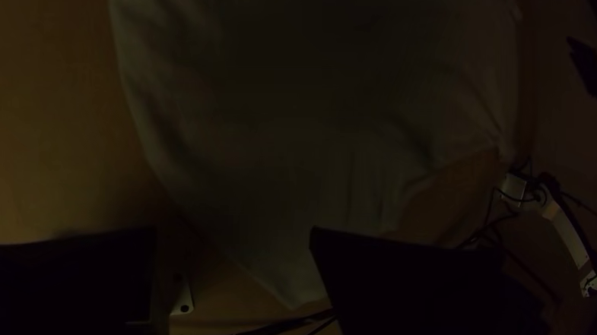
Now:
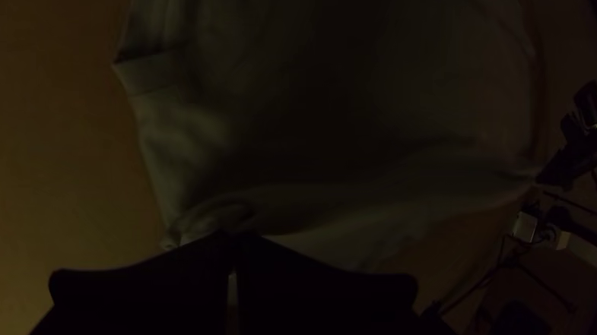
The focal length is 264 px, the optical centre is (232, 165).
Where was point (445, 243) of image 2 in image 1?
[432, 173]
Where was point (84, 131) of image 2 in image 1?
[59, 8]
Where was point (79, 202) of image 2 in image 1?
[42, 78]
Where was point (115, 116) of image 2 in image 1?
out of view
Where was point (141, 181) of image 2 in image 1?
[105, 50]
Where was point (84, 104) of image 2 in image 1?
out of view
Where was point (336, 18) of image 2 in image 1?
out of view
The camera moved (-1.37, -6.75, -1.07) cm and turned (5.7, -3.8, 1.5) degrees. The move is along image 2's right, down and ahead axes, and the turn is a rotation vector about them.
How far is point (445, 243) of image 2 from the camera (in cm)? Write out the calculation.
In image 1: (432, 173)
Lens distortion: too large to triangulate
Depth by eye ≈ 22.5 cm
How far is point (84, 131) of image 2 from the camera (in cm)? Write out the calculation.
In image 1: (59, 8)
Lens distortion: too large to triangulate
Depth by eye ≈ 15.2 cm
